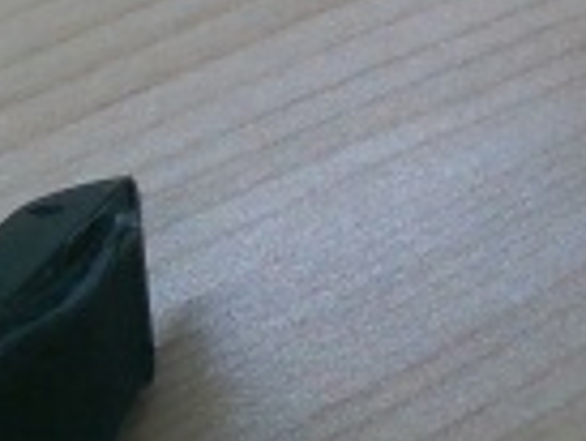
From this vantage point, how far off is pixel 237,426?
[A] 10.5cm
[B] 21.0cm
A
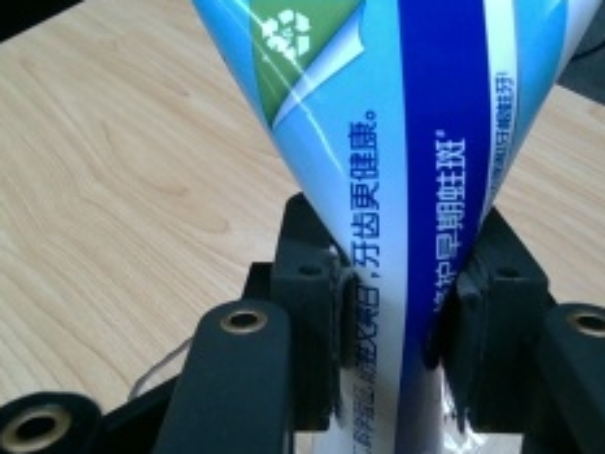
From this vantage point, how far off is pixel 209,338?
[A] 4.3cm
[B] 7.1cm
B
